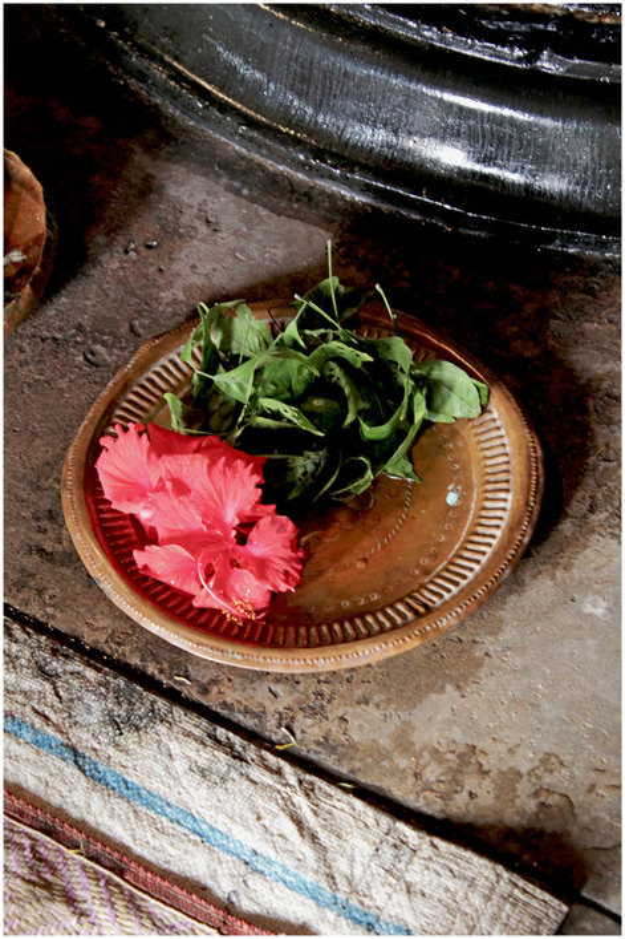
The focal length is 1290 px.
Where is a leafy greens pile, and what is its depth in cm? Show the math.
Pixel: (315, 395)
Edges: (182, 357), (477, 416)
Apparent size = √((477 - 182)² + (416 - 357)²) = 301 px
Physical size ≈ 14.3 cm
Distance from the camera = focal length × physical size / apparent size = 1290 × 14.3 / 301 = 61.3 cm
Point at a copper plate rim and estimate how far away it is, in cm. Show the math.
Pixel: (320, 652)
Edges: (69, 529), (535, 521)
Apparent size = √((535 - 69)² + (529 - 521)²) = 466 px
Physical size ≈ 22.7 cm
Distance from the camera = focal length × physical size / apparent size = 1290 × 22.7 / 466 = 62.8 cm
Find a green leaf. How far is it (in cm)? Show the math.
Pixel: (409, 434)
Edges: (390, 473), (423, 396)
Apparent size = √((423 - 390)² + (473 - 396)²) = 84 px
Physical size ≈ 4.0 cm
Distance from the camera = focal length × physical size / apparent size = 1290 × 4.0 / 84 = 61.4 cm
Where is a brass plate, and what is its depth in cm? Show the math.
Pixel: (349, 546)
Edges: (74, 534), (532, 522)
Apparent size = √((532 - 74)² + (534 - 522)²) = 458 px
Physical size ≈ 22.8 cm
Distance from the camera = focal length × physical size / apparent size = 1290 × 22.8 / 458 = 64.2 cm
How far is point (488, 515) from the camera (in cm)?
64.5
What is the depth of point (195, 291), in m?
0.770
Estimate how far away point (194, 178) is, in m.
0.807
